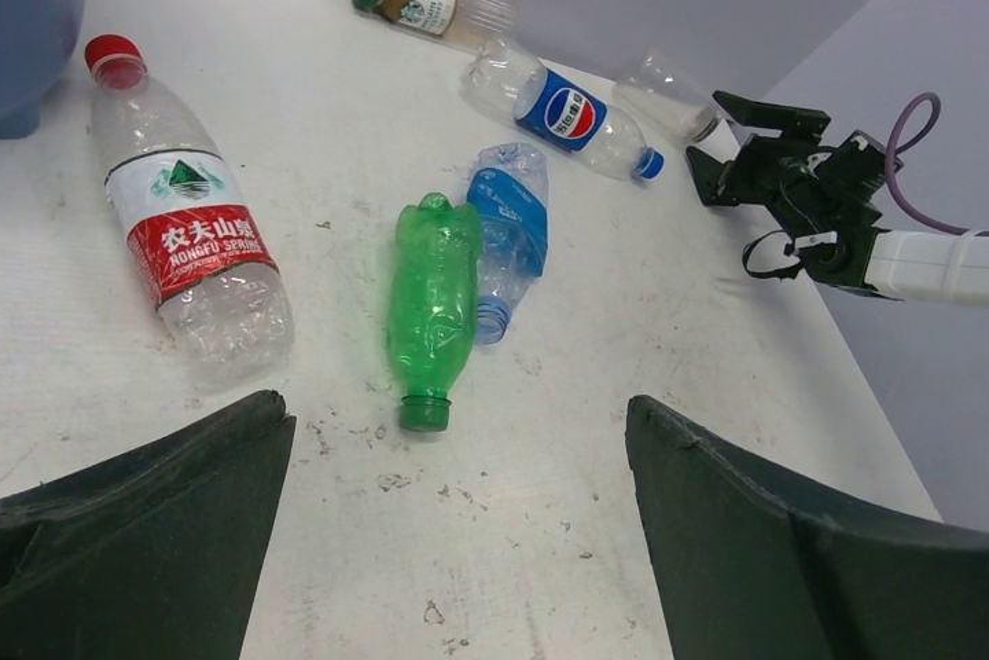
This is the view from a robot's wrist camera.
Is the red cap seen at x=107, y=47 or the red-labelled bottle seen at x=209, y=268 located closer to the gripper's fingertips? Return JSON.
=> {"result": "red-labelled bottle"}
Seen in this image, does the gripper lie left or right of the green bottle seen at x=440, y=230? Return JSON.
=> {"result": "right"}
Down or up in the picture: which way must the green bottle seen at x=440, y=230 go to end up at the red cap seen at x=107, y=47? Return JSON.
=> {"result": "up"}
